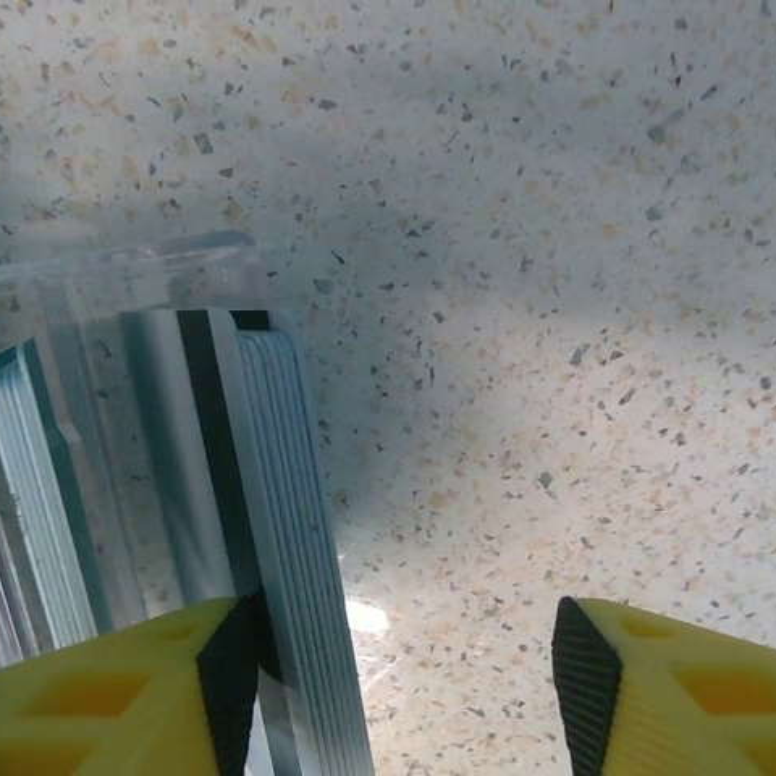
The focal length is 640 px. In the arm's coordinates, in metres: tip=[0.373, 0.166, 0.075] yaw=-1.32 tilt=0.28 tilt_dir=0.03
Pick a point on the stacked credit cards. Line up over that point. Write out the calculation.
Stacked credit cards: at (288, 516)
Going straight down, the gripper lands at: (389, 486)
Offset right in the picture: about -0.017 m
Offset up in the picture: about 0.020 m (as if seen from straight overhead; perspective puts the point's pixel below the landing spot)
Picture right, in the arm's axes = (cos(yaw), sin(yaw)) = (cos(-1.32), sin(-1.32)) = (0.248, -0.969)
Picture up, in the arm's axes = (-sin(yaw), cos(yaw)) = (0.969, 0.248)
Move = offset right * picture right + offset up * picture up = -0.017 * (0.248, -0.969) + 0.020 * (0.969, 0.248) = (0.015, 0.021) m
New position = tip + move = (0.373, 0.166) + (0.015, 0.021) = (0.388, 0.187) m
Distance to move = sqrt(0.015^2 + 0.021^2) = 0.026 m
Already lined up (within 0.02 m)? 0.026 >= 0.02, so no
